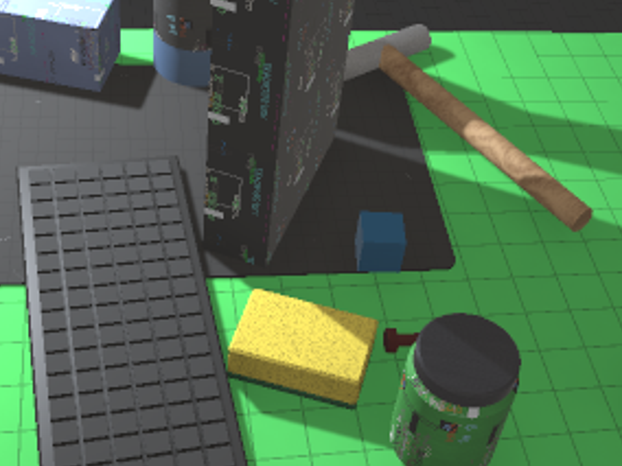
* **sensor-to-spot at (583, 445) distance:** 775 mm.
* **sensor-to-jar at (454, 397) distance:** 675 mm.
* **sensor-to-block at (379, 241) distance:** 849 mm.
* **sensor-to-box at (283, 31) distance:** 705 mm.
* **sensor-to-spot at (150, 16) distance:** 2141 mm.
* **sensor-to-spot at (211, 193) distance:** 827 mm.
